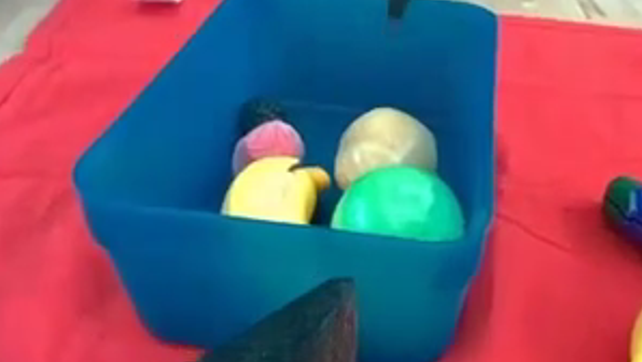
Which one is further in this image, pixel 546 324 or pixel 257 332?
pixel 546 324

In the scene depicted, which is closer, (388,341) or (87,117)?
(388,341)

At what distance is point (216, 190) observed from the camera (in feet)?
1.043

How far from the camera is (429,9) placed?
34.4cm

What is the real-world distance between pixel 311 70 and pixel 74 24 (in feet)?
0.545

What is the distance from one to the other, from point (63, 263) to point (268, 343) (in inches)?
8.54

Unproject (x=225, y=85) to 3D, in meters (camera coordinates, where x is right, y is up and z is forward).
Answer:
(-0.041, 0.043, 0.329)

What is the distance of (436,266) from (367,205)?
0.047 metres

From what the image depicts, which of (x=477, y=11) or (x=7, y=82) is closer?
(x=477, y=11)

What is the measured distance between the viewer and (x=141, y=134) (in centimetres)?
25.2

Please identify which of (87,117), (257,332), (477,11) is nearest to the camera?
(257,332)

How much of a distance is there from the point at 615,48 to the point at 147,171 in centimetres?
33.9

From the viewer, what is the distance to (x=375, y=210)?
9.55 inches

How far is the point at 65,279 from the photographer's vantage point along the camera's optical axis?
0.274 meters

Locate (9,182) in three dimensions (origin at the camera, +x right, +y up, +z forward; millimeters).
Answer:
(-128, -1, 326)

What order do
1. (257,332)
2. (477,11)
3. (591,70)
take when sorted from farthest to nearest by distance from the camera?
(591,70) → (477,11) → (257,332)

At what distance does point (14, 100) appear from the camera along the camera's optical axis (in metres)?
0.384

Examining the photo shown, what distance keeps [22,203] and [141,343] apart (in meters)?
0.097

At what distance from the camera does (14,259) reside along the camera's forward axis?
28.3 cm

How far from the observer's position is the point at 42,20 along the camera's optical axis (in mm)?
460

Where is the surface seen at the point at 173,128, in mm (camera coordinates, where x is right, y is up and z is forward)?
(-53, 20, 277)

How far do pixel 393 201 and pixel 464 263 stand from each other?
45 millimetres

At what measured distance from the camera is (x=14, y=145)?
13.80 inches
